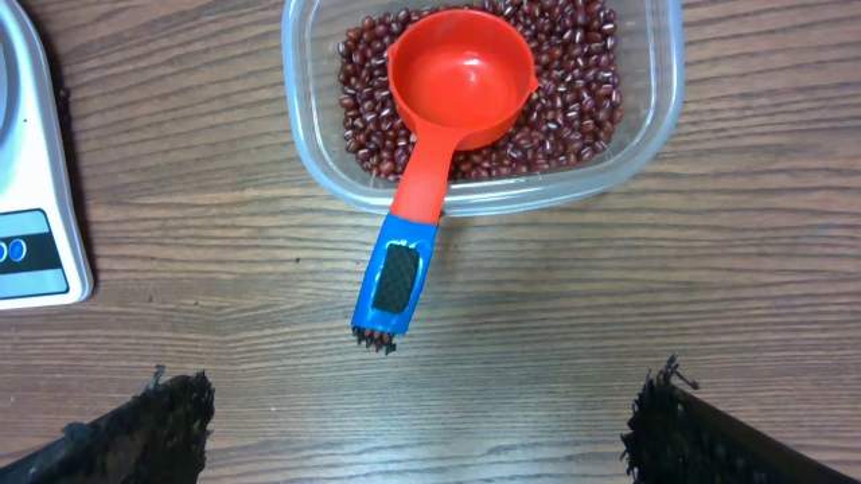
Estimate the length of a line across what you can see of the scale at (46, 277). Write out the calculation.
Physical size ≈ 15.5 cm
Edge pixels: (46, 59), (46, 305)
Size in the image = 305 − 59 = 246 px
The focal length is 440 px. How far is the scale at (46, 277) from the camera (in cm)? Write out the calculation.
Distance = focal length × physical size ÷ size in the image = 440 × 15.5 ÷ 246 = 27.7 cm
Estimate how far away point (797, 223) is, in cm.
22.9
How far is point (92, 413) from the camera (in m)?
0.30
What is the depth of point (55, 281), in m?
0.28
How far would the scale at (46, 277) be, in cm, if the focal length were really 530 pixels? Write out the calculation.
Distance = focal length × physical size ÷ size in the image = 530 × 15.5 ÷ 246 = 33.4 cm
